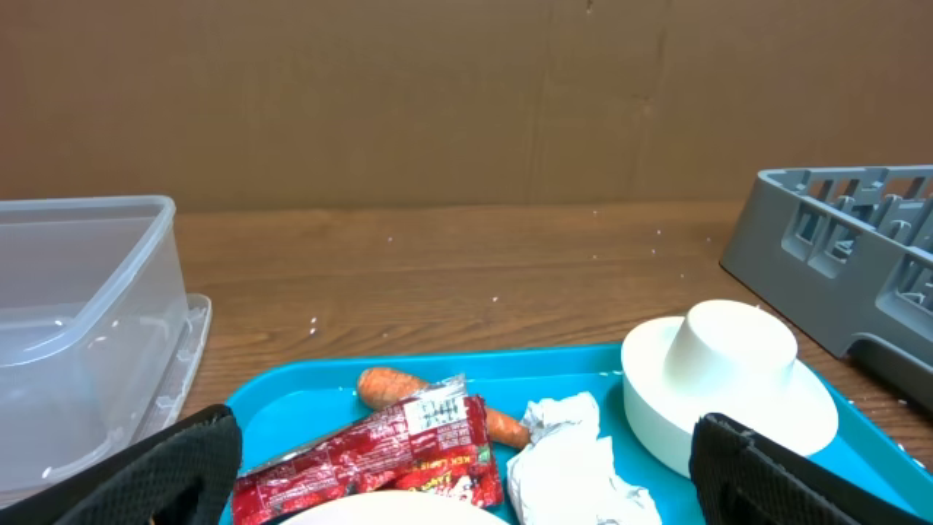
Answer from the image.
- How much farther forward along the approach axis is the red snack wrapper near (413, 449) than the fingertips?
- 121 millimeters
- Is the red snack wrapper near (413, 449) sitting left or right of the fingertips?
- left
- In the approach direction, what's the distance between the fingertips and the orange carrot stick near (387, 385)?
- 167 millimeters
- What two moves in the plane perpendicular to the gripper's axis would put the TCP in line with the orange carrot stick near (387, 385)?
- 51 millimeters to the left and 131 millimeters down
